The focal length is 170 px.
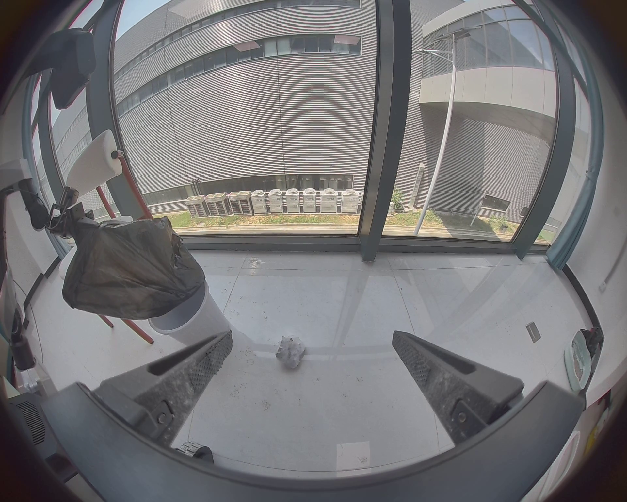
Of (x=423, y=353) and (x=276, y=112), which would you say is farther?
(x=276, y=112)

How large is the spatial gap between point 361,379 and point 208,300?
1.329ft

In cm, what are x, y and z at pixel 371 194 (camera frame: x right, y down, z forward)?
(19.6, -19.0, 53.5)

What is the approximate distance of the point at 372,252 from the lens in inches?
24.59

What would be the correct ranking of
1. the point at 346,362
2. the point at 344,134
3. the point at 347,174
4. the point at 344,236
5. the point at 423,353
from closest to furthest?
1. the point at 423,353
2. the point at 346,362
3. the point at 344,134
4. the point at 347,174
5. the point at 344,236

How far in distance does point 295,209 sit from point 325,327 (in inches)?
17.37

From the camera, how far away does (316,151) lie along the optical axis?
507 millimetres

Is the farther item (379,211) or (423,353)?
(379,211)

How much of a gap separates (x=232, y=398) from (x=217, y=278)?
1.374ft

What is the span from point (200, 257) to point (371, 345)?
756mm

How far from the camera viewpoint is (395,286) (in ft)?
1.83

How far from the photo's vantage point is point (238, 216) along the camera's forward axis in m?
0.68

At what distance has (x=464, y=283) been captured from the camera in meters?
0.54

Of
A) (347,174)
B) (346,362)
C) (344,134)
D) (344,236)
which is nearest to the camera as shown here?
(346,362)

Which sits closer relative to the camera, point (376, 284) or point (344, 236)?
point (376, 284)

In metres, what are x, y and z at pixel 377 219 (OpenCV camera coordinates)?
(0.215, -0.106, 0.533)

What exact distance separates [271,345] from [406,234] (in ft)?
2.27

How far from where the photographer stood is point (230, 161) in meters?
0.53

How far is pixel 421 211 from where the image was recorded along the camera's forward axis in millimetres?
626

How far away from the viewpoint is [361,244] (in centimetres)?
68.1

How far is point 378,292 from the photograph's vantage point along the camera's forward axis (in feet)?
1.78

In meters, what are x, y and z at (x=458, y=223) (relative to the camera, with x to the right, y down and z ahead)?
(0.701, -0.134, 0.650)

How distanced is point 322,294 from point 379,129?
535 millimetres
